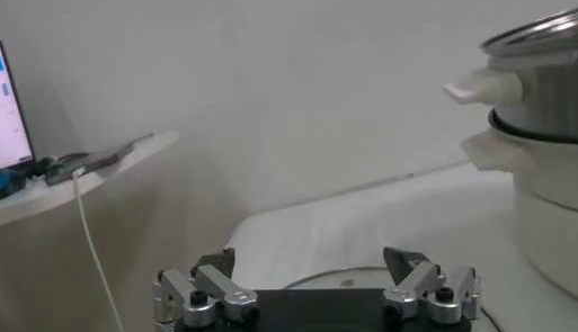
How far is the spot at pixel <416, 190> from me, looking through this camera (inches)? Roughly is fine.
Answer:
approx. 24 inches
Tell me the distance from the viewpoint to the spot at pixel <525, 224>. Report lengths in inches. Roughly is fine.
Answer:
approx. 14 inches
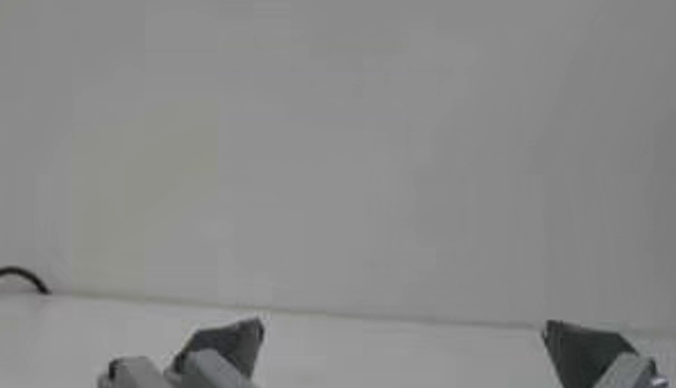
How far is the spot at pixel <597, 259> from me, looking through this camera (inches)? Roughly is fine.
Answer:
approx. 24 inches
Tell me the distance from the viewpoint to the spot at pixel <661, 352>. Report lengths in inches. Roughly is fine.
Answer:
approx. 24 inches
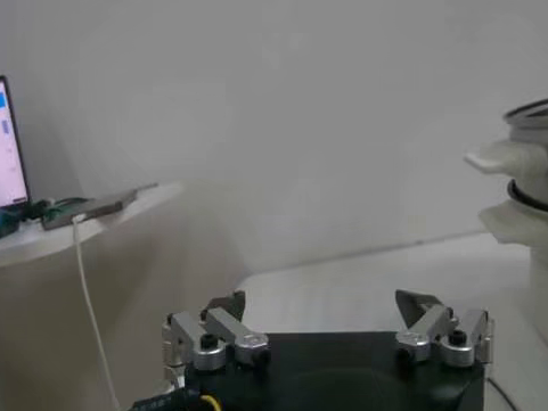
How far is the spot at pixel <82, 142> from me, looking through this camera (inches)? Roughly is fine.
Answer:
approx. 30 inches
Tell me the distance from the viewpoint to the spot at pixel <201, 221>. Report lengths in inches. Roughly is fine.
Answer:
approx. 29 inches
